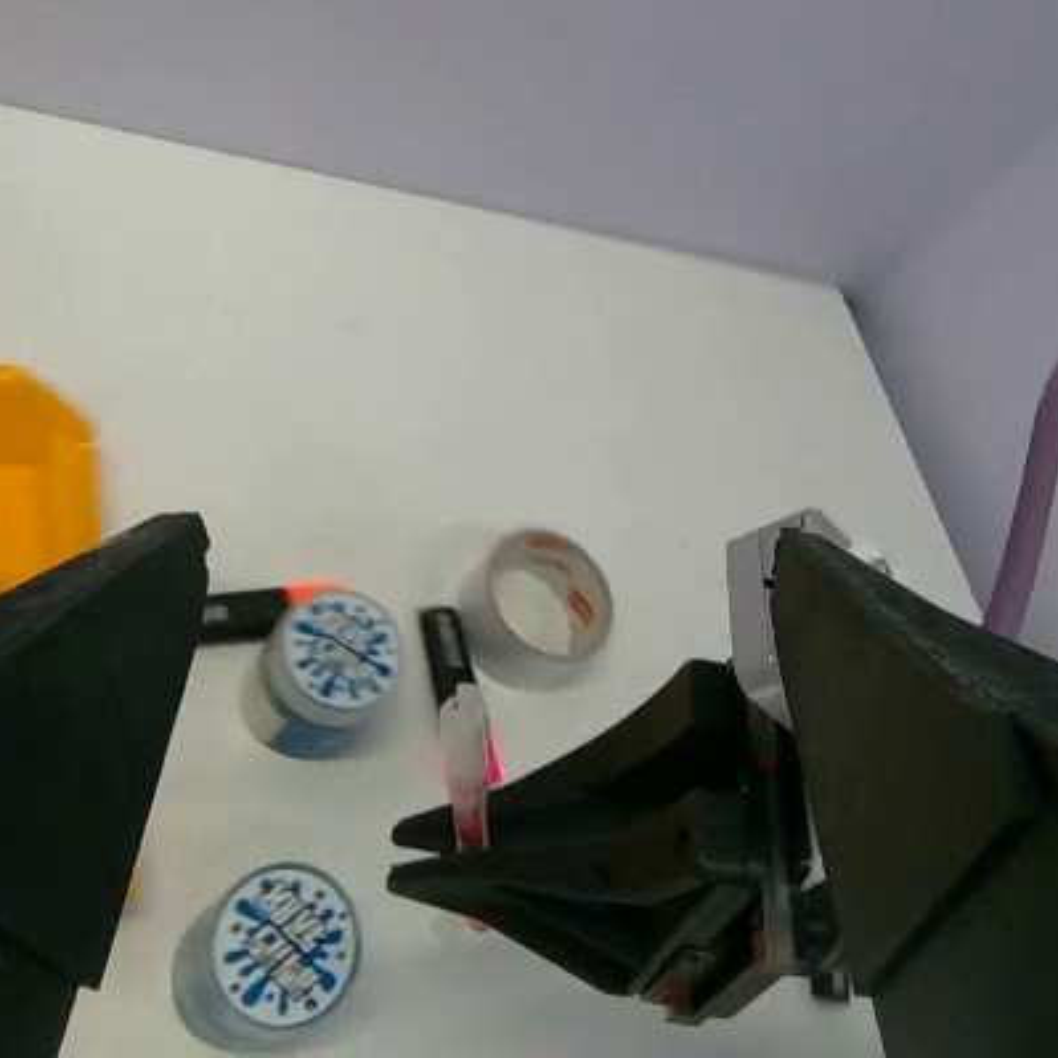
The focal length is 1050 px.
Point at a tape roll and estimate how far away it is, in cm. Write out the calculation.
Location: (539, 600)
Edge pixels: (487, 672), (583, 552)
Span in pixels = sqrt((583 - 487)^2 + (672 - 552)^2) = 154 px
Physical span ≈ 9.5 cm
Distance from the camera = focal length * physical span / span in pixels = 1050 * 9.5 / 154 = 64.8 cm
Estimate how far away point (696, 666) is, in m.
0.273
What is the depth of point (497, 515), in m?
0.676
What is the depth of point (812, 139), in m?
0.838
